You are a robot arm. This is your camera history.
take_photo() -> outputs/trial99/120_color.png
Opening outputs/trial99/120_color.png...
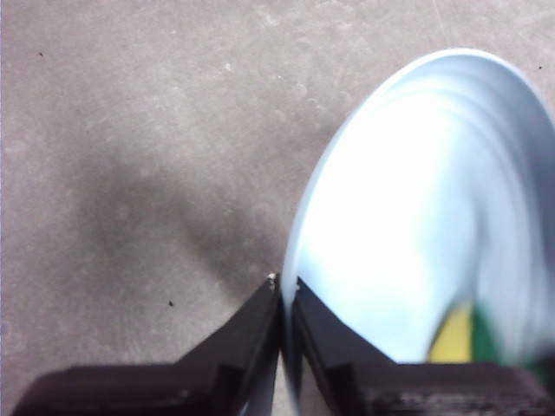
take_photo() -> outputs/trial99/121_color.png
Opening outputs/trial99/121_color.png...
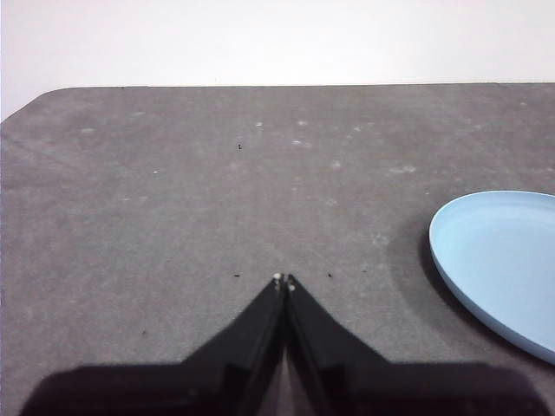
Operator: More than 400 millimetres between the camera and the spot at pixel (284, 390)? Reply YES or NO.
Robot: NO
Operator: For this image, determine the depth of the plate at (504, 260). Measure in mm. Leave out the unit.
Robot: 326
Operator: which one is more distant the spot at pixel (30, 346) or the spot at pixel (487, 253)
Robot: spot at pixel (487, 253)
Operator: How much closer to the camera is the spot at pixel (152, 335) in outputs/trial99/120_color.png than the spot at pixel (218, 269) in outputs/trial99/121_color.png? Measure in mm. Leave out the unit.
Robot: 42
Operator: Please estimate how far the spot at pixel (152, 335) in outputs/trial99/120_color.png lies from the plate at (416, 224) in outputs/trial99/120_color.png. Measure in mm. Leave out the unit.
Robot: 197
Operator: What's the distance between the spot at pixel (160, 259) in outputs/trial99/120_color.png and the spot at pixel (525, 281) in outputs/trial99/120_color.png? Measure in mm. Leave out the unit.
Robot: 234
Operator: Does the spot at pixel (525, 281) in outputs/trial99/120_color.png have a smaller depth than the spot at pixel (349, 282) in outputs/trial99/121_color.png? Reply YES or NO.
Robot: YES
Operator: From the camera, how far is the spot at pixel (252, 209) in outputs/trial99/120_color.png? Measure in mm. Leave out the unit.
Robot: 322
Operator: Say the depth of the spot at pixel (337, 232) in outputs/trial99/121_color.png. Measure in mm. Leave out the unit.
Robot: 361
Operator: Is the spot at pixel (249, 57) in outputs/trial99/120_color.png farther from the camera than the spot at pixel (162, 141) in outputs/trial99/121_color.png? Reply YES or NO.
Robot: NO
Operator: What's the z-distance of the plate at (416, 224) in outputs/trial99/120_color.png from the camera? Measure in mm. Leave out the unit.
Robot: 176
